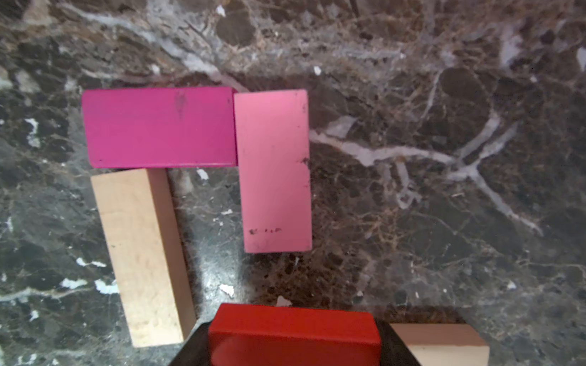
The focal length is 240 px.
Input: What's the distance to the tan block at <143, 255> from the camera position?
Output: Close to 10.1 cm.
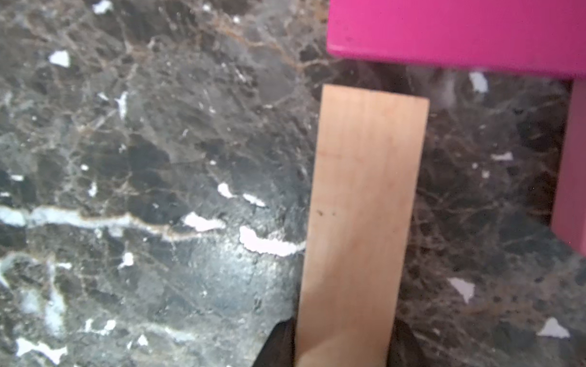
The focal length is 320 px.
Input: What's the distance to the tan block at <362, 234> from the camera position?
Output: Close to 7.8 cm.
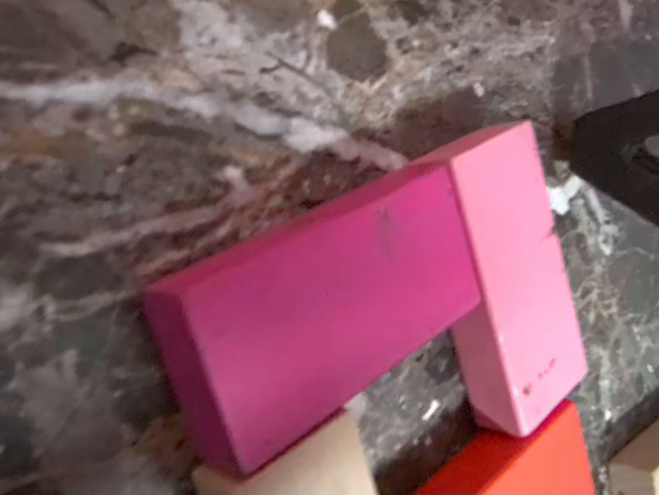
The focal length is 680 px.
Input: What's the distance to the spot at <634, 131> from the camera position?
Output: Close to 15.5 cm.
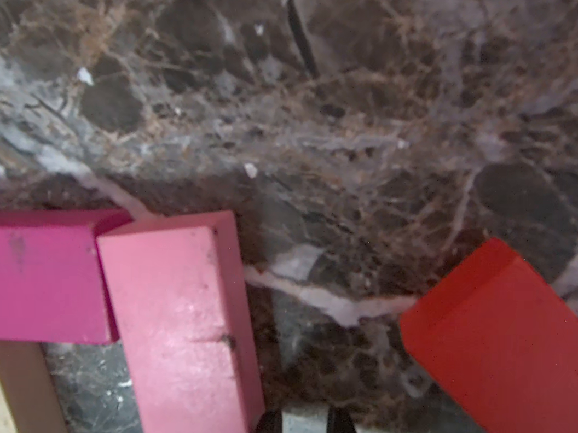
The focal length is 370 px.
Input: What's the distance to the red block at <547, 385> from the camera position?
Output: Close to 7.5 cm.
